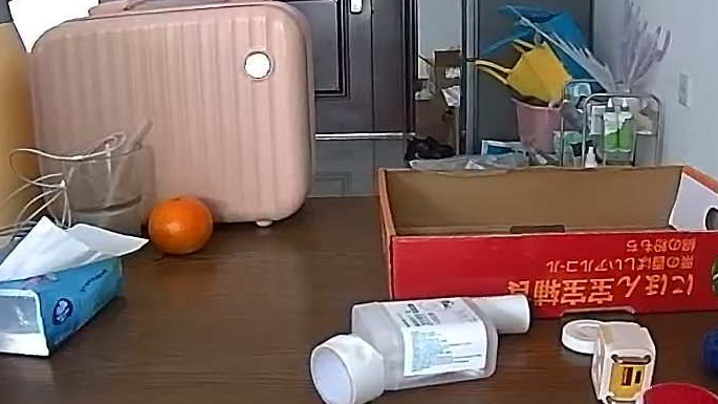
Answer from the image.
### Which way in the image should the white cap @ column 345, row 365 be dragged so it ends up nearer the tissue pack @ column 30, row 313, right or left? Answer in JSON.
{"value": "left"}

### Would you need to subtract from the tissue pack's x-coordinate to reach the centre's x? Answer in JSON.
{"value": "no"}

